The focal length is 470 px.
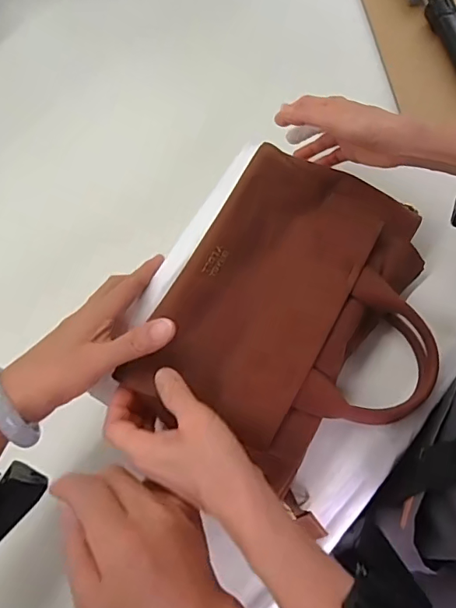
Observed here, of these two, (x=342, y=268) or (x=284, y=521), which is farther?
(x=342, y=268)

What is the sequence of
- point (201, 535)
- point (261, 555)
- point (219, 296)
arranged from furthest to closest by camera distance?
point (219, 296)
point (201, 535)
point (261, 555)

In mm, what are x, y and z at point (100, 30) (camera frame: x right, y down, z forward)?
(-189, -436, 776)

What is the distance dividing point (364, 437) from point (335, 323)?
0.386ft

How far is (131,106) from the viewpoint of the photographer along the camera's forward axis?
34.36 inches

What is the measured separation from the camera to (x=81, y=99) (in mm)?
874

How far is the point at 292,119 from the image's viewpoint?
435 mm

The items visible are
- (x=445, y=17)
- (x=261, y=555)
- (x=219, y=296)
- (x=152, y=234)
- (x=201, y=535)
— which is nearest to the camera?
(x=261, y=555)

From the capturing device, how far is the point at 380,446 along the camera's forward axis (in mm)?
436

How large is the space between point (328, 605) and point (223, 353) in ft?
0.602

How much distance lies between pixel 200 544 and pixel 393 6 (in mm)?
650

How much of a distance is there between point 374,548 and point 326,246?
24.1cm

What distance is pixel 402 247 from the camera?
0.438m

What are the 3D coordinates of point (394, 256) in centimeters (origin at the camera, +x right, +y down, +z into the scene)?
(16.6, -4.6, 43.4)

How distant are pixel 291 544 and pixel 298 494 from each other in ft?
0.492

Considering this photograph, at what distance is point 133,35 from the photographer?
773 mm

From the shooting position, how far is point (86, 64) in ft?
2.697

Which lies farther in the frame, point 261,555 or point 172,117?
point 172,117

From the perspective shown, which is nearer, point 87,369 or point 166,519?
point 166,519

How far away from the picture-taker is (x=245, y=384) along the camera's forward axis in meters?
0.393

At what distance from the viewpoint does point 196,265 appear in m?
0.403

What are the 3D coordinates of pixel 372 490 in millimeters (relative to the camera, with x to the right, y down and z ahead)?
(139, 172, 435)

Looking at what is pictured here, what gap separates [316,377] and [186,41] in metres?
0.619
